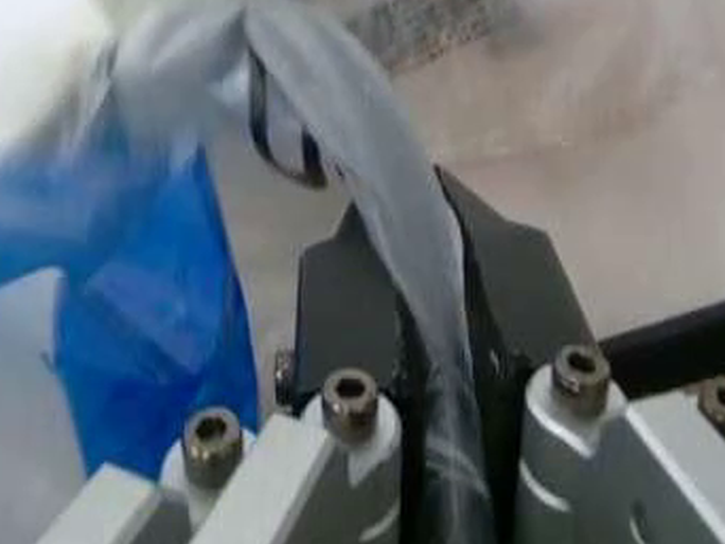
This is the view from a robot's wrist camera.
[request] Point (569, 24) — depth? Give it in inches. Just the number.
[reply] 13.4
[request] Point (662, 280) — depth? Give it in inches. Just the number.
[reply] 19.2
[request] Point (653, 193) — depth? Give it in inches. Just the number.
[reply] 17.8
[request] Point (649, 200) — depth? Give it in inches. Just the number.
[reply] 17.9
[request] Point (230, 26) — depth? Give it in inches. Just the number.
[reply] 5.9
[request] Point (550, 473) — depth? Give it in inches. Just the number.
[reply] 3.6
